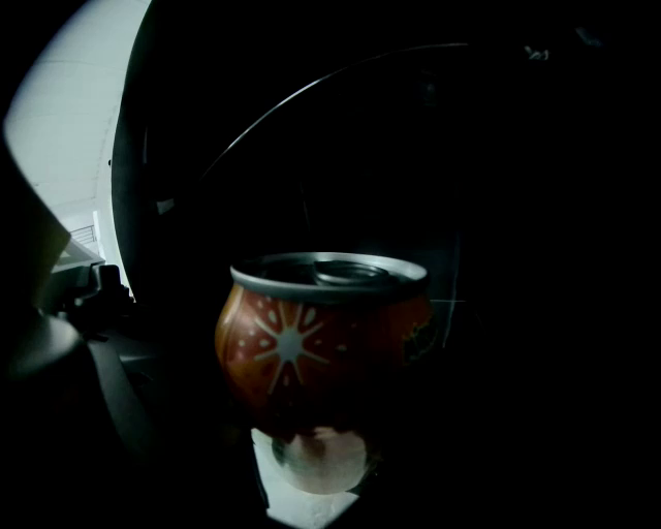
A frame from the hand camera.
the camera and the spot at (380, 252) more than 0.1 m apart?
yes
